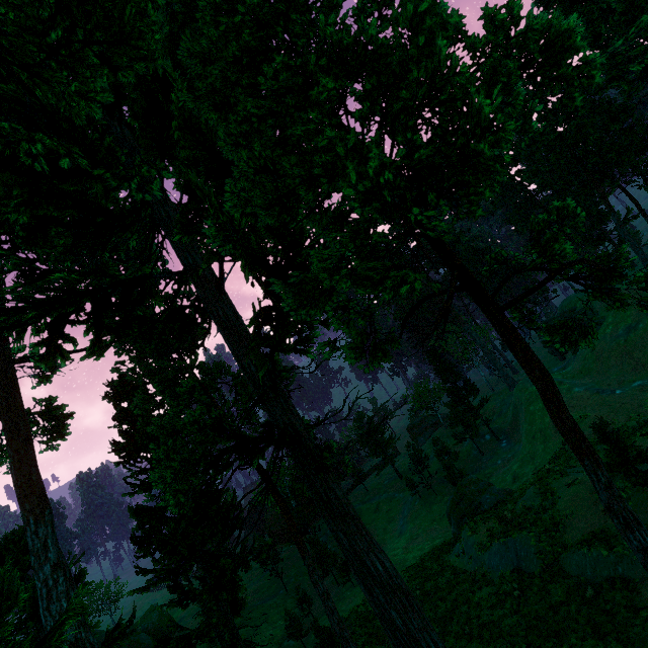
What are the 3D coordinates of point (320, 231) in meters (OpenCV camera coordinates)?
(-0.10, -2.68, 9.37)

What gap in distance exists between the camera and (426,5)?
5.15 m

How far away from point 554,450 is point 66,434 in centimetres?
4426

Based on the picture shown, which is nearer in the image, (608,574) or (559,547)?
(608,574)

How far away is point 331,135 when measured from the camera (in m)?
5.60

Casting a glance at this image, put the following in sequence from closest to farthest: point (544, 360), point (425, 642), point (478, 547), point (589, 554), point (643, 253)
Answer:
point (425, 642), point (589, 554), point (478, 547), point (643, 253), point (544, 360)

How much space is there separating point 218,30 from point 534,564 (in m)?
25.4

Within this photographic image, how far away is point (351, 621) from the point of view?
27438 millimetres

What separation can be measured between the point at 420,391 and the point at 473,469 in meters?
19.4

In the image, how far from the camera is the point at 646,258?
121 feet

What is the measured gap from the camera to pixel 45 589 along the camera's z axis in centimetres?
1586

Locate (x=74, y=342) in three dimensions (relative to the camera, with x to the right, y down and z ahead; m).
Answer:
(-13.70, 1.03, 17.78)

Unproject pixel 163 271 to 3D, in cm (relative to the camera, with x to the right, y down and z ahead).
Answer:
(-1175, -382, 2372)

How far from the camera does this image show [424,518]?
4088 centimetres

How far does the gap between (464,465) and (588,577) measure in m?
36.4

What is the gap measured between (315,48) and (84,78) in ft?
15.7

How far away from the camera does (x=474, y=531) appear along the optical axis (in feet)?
75.9

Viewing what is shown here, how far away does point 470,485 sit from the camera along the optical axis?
91.8 ft

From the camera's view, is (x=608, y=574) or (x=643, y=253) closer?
(x=608, y=574)

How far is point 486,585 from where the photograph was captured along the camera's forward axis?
61.4 ft

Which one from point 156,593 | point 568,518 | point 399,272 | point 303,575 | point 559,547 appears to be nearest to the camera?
point 399,272

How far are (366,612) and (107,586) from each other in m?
62.5

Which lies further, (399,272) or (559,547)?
(559,547)
